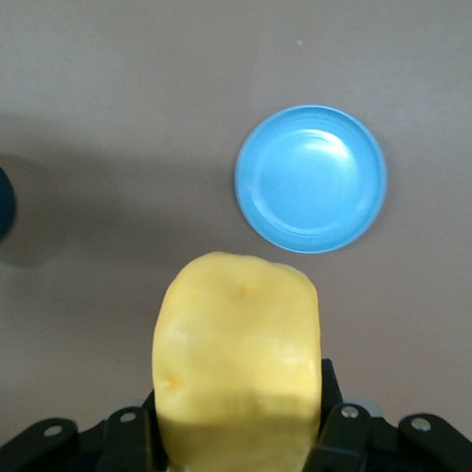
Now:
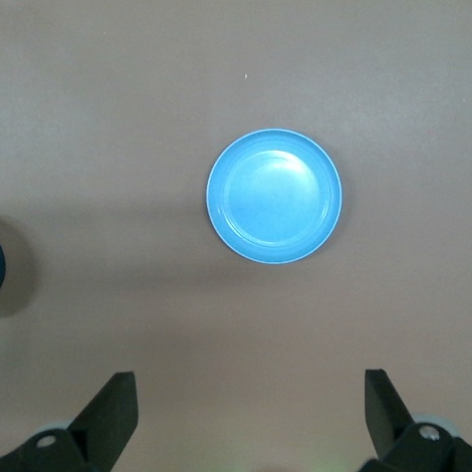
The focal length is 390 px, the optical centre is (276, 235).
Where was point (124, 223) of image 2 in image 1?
[144, 185]
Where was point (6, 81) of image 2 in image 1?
[38, 12]
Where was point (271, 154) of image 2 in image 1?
[314, 133]
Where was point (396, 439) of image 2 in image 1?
on the gripper
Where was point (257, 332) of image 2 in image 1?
hidden
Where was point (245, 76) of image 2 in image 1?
[298, 42]
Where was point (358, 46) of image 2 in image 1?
[430, 25]
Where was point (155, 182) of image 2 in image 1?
[183, 145]
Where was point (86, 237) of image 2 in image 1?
[103, 194]
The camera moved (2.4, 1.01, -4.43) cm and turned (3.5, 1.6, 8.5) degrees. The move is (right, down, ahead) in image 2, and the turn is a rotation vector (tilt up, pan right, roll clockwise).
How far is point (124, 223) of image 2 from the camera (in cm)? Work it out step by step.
In image 1: (144, 185)
Lens distortion: small
Without the rotation = (144, 185) rotated by (-3.5, -1.6, -8.5) degrees = (128, 230)
Disparity in y = 230 - 223 = 7 px, too small to triangulate
Depth ~ 60.5 cm
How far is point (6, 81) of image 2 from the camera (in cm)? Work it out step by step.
In image 1: (38, 12)
Lens distortion: small
Without the rotation = (38, 12) rotated by (-3.5, -1.6, -8.5) degrees = (2, 76)
Disparity in y = 76 - 81 = -5 px, too small to triangulate
Depth ~ 56.8 cm
